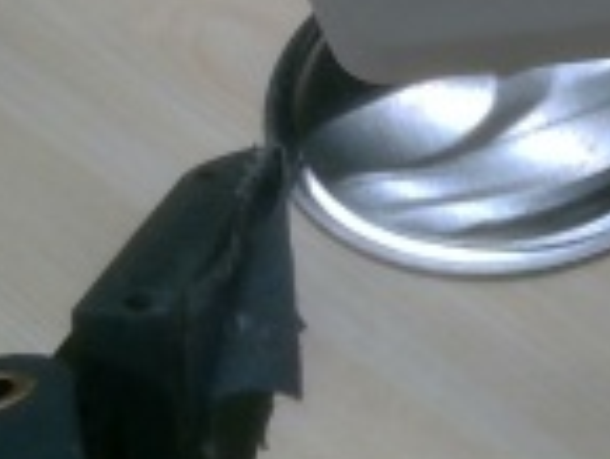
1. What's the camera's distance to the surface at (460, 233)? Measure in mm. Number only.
247
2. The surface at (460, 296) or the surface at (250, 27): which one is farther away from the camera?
surface at (250, 27)
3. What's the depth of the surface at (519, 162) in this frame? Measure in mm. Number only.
254
